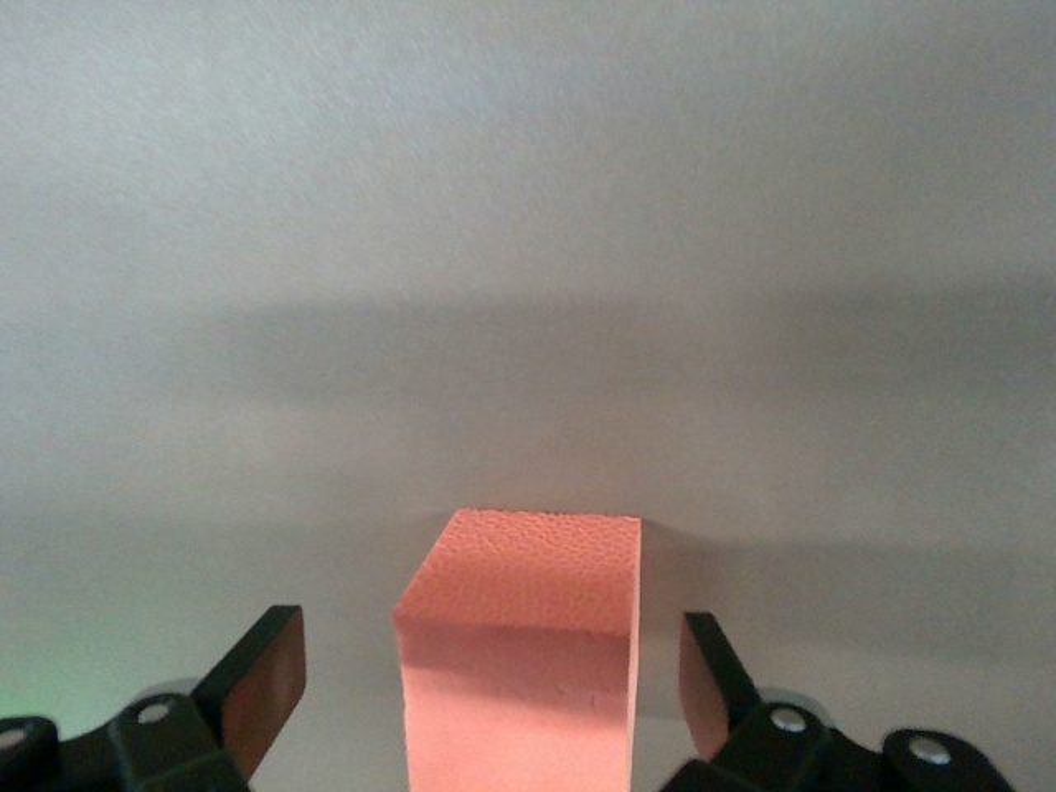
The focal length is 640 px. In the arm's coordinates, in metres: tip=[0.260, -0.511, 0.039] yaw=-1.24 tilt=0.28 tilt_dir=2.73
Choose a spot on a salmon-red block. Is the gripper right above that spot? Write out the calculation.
Salmon-red block: pixel (520, 652)
Spot straight below the gripper: (493, 644)
Gap right in the picture ~ 0.010 m
Gap up in the picture ~ 0.006 m
Picture right, in the arm's axes = (cos(yaw), sin(yaw)) = (cos(-1.24), sin(-1.24)) = (0.325, -0.946)
Picture up, in the arm's axes = (-sin(yaw), cos(yaw)) = (0.946, 0.325)
Move = gap right * picture right + gap up * picture up = 0.010 * (0.325, -0.946) + 0.006 * (0.946, 0.325) = (0.009, -0.008) m
New position = tip + move = (0.260, -0.511) + (0.009, -0.008) = (0.269, -0.519) m
Length of the move = sqrt(0.009**2 + (-0.008)**2) = 0.012 m
Lined up (within 0.02 m)? 0.012 < 0.02, so yes
